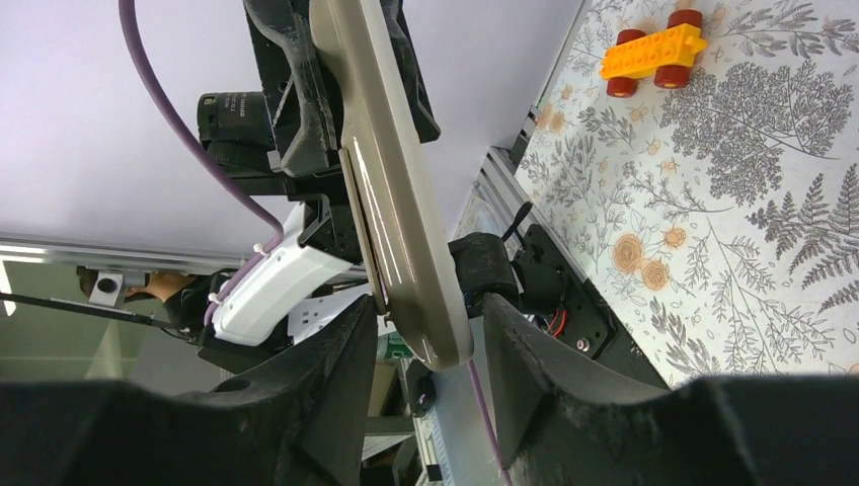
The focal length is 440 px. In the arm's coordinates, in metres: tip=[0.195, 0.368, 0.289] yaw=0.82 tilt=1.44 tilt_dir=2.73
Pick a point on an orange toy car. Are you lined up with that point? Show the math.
Orange toy car: pixel (657, 55)
Where the gripper would land, going straight down: (431, 301)
Error right in the image ≈ -0.080 m, ignoring height (the point only appears right of the landing spot because of the viewpoint)
Error up in the image ≈ 0.259 m
Image right, in the arm's axes = (cos(yaw), sin(yaw)) = (cos(0.82), sin(0.82)) = (0.682, 0.731)
Image up, in the arm's axes = (-sin(yaw), cos(yaw)) = (-0.731, 0.682)
Move = error right * image right + error up * image up = -0.080 * (0.682, 0.731) + 0.259 * (-0.731, 0.682) = (-0.244, 0.118) m
Goal = tip + move = (0.195, 0.368) + (-0.244, 0.118) = (-0.049, 0.486) m
Distance to move = sqrt((-0.244)^2 + 0.118^2) = 0.271 m
Lined up (within 0.02 m)? 0.271 >= 0.02, so no
